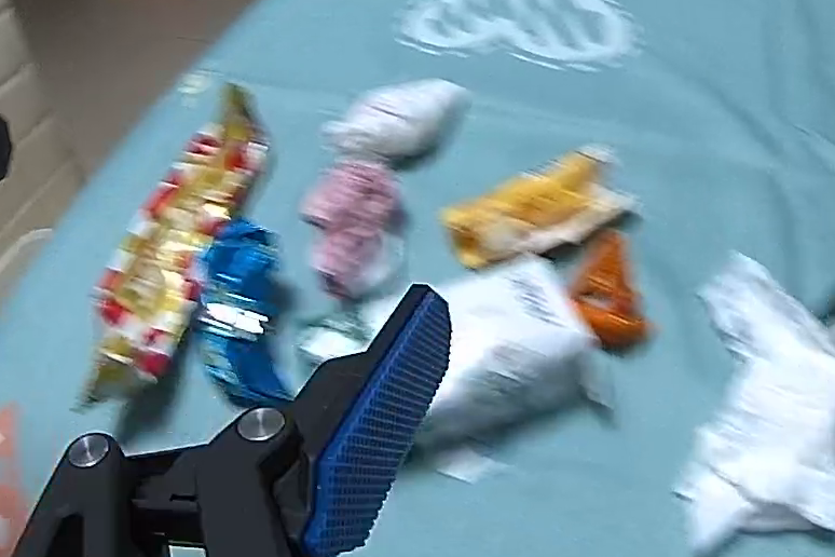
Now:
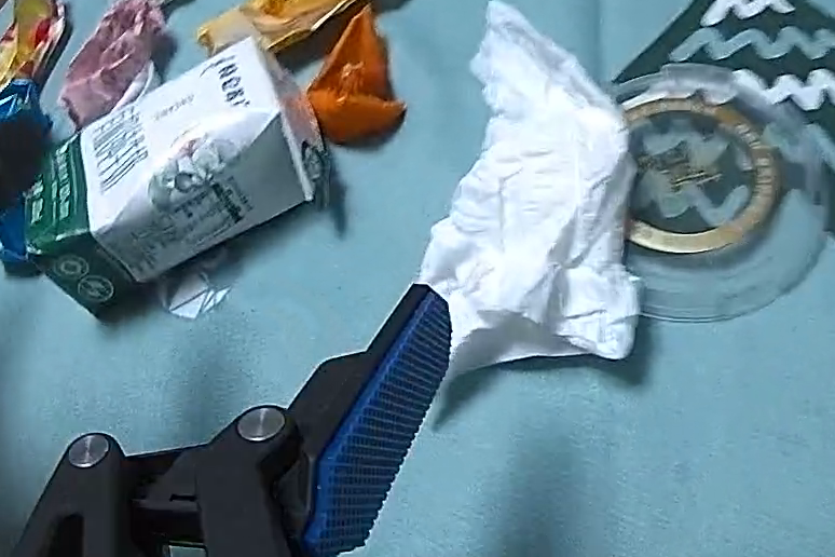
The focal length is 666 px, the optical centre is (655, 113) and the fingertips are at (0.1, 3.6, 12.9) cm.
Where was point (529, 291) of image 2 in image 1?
[785, 485]
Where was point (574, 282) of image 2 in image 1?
[812, 479]
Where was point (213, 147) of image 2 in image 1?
[529, 358]
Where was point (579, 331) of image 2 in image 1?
[816, 513]
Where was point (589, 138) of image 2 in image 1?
[823, 378]
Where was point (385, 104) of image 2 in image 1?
[645, 324]
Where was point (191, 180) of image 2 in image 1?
[510, 384]
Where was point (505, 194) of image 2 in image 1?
[765, 416]
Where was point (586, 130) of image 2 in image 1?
[820, 371]
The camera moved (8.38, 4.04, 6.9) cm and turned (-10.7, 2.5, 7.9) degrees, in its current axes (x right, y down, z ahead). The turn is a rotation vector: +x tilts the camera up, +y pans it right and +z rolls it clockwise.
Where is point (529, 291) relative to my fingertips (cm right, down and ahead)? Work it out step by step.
In image 1: (785, 485)
Lens distortion: too large to triangulate
Estimated depth ≈ 15.7 cm
Right of the camera ≈ -3.1 cm
Down from the camera ≈ 4.4 cm
From the fingertips = (right, down, depth) − fingertips = (-3.1, 4.4, 15.7) − (0.1, 3.6, 12.9) = (-3.2, 0.8, 2.8) cm
Would the fingertips close on that exact spot? no
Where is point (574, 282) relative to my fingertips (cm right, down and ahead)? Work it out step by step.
In image 1: (812, 479)
Lens distortion: too large to triangulate
Estimated depth ≈ 16.1 cm
Right of the camera = (x − centre x) × depth / focal length = (574 − 655) × 16.1 / 666 = -2.0 cm
Down from the camera = (y − centre y) × depth / focal length = (282 − 113) × 16.1 / 666 = 4.1 cm
From the fingertips = (right, down, depth) − fingertips = (-2.0, 4.1, 16.1) − (0.1, 3.6, 12.9) = (-2.1, 0.5, 3.2) cm
Would the fingertips close on that exact spot? no
